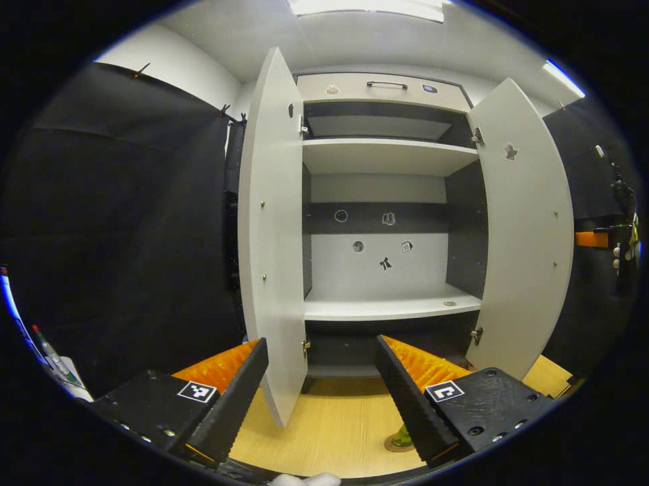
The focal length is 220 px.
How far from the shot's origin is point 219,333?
940mm

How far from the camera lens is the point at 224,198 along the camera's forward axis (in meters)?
1.025

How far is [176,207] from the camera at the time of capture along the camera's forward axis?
74.7cm

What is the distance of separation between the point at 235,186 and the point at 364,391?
1209mm

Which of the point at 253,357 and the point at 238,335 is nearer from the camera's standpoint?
the point at 253,357

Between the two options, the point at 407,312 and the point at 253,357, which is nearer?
the point at 253,357

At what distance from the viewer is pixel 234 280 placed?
3.598 ft

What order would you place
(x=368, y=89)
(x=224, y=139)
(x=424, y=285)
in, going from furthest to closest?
(x=224, y=139)
(x=424, y=285)
(x=368, y=89)

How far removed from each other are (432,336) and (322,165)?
751 mm

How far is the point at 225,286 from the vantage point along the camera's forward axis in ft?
3.363

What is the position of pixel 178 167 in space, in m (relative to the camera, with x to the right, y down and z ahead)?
(-0.620, -0.365, 0.723)

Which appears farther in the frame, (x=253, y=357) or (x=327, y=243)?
(x=327, y=243)

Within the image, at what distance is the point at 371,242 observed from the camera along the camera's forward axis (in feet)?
2.371

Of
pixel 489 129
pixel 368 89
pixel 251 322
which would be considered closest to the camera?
pixel 251 322

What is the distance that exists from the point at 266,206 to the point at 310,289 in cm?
50.7

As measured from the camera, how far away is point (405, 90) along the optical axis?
1.338 ft

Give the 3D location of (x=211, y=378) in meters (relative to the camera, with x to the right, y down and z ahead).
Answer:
(-0.060, 0.080, 0.082)

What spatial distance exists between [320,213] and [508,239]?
1.851 feet

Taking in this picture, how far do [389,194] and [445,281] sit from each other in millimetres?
418

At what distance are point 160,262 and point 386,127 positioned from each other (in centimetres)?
98.0

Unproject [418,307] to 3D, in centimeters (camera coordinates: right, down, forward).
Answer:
(23.9, 18.5, 49.7)

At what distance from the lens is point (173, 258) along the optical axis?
74.1cm

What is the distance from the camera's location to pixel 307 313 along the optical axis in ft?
1.580
